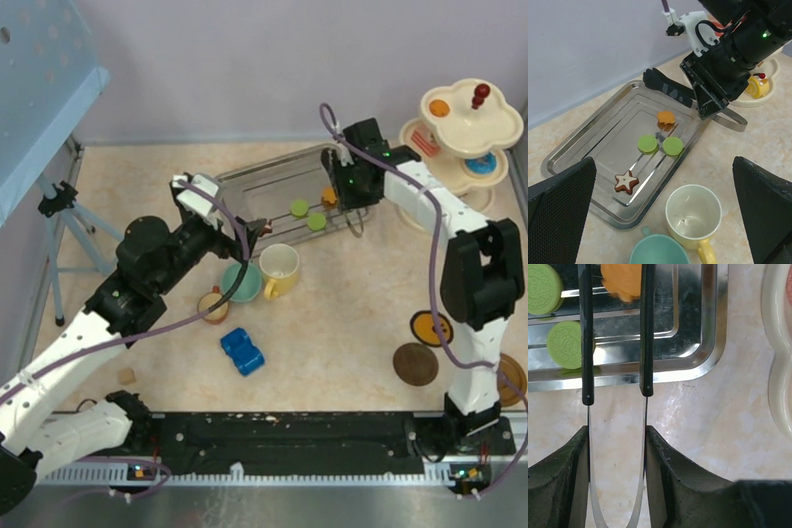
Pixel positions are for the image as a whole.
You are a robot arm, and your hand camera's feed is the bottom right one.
Query: Give me the range from the camera to the orange cake located at <623, 279>. Use meters.
Result: 0.19
Query: I want to know how far the spot at pixel <685, 348> is from the camera. Use meters.
Result: 0.23
Query: How far off is the spot at pixel <763, 372> from whoever took this picture, in meters?
Result: 0.25
Query: what is distance between the orange cake located at <623, 279> and the spot at pixel <617, 392>
Use meters.
Result: 0.10
Query: Identify whichever of the spot at pixel <673, 387> and the spot at pixel <696, 472> lies farther from the camera.
Result: spot at pixel <673, 387>
Query: i need the depth for the spot at pixel <622, 475>
Use meters.
Result: 0.27
Query: distance camera the spot at pixel <617, 392>
Use meters.
Result: 0.24
